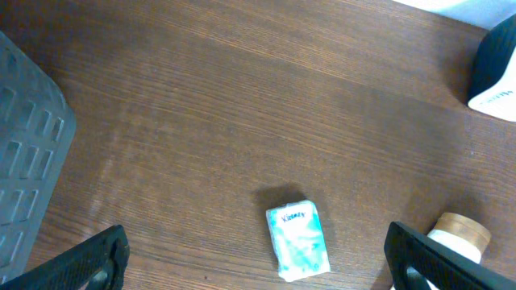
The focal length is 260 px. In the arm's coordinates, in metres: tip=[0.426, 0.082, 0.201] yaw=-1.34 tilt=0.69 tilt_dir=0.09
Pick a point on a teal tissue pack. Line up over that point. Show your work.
Teal tissue pack: at (293, 218)
Spot straight below the gripper: (237, 215)
Offset right in the picture ≈ 0.059 m
Offset up in the picture ≈ -0.002 m
Picture right, in the arm's axes = (cos(yaw), sin(yaw)) = (cos(-1.34), sin(-1.34)) = (0.229, -0.973)
Picture up, in the arm's axes = (-sin(yaw), cos(yaw)) = (0.973, 0.229)
Move = offset right · picture right + offset up · picture up = 0.059 · (0.229, -0.973) + (-0.002) · (0.973, 0.229) = (0.012, -0.058) m
Goal = tip + move = (0.426, 0.082) + (0.012, -0.058) = (0.438, 0.024) m
Distance to move = √(0.012² + (-0.058)²) = 0.059 m
Lined up before moving (within 0.02 m)? 0.059 ≥ 0.02, so no
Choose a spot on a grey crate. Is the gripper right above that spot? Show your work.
Grey crate: at (36, 113)
Spot straight below the gripper: (237, 215)
Offset right in the picture ≈ -0.170 m
Offset up in the picture ≈ 0.083 m
Picture right, in the arm's axes = (cos(yaw), sin(yaw)) = (cos(-1.34), sin(-1.34)) = (0.229, -0.973)
Picture up, in the arm's axes = (-sin(yaw), cos(yaw)) = (0.973, 0.229)
Move = offset right · picture right + offset up · picture up = -0.170 · (0.229, -0.973) + 0.083 · (0.973, 0.229) = (0.042, 0.184) m
Goal = tip + move = (0.426, 0.082) + (0.042, 0.184) = (0.468, 0.266) m
Distance to move = √(0.042² + 0.184²) = 0.189 m
Lined up (within 0.02 m)? 0.189 ≥ 0.02, so no
